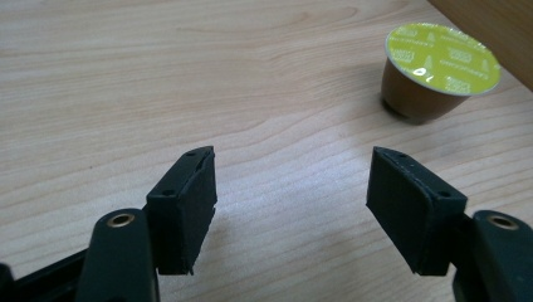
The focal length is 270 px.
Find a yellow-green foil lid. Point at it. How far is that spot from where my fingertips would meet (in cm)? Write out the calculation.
Where the fingertips would meet: pixel (289, 169), depth ~ 11.4 cm
Yellow-green foil lid: pixel (435, 54), depth ~ 12.9 cm
Ahead = object depth - fingertip depth = 12.9 - 11.4 = 1.5 cm
Right of the fingertips ~ 7.1 cm
Down from the fingertips ~ -5.3 cm
Total distance = sqrt(ahead**2 + right**2 + down**2) = sqrt(1.5**2 + 7.1**2 + (-5.3)**2) = 9.0 cm
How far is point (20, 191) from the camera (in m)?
0.119
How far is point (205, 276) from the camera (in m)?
0.105
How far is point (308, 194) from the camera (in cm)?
12.7
